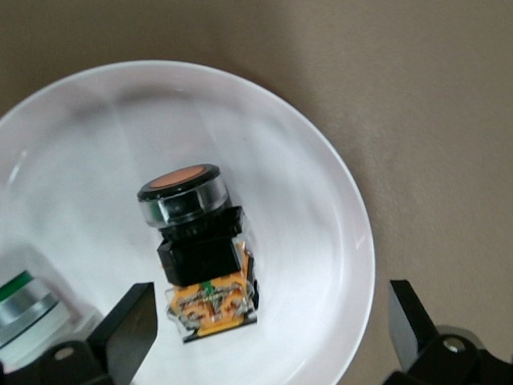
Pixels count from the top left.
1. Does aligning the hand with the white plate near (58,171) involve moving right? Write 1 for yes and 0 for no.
0
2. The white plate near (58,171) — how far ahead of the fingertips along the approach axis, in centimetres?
Still 1.7 centimetres.
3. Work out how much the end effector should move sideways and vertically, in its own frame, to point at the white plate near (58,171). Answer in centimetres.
You'd move 9.6 centimetres left and 4.6 centimetres up.
